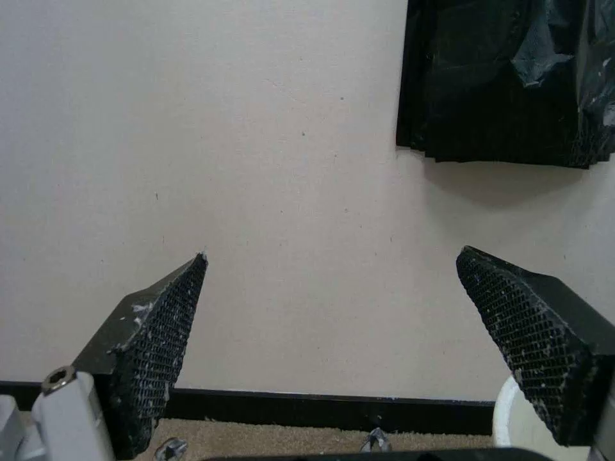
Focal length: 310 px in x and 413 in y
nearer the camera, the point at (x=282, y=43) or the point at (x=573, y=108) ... The point at (x=573, y=108)
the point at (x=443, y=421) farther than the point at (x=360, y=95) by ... 4.4 in
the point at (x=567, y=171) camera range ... 18.9 in
